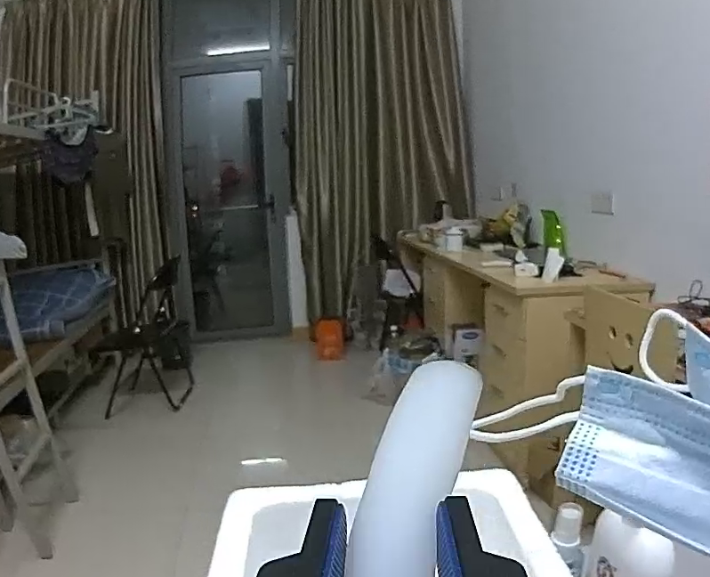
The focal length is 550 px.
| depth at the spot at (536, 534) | 25.3 cm |
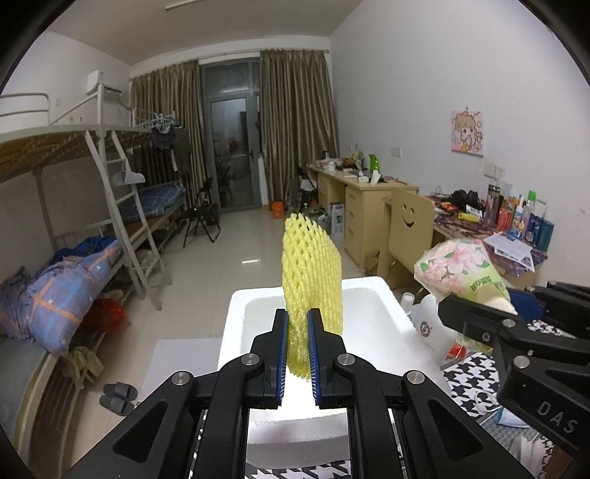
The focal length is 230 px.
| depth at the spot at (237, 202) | 363.6 cm |
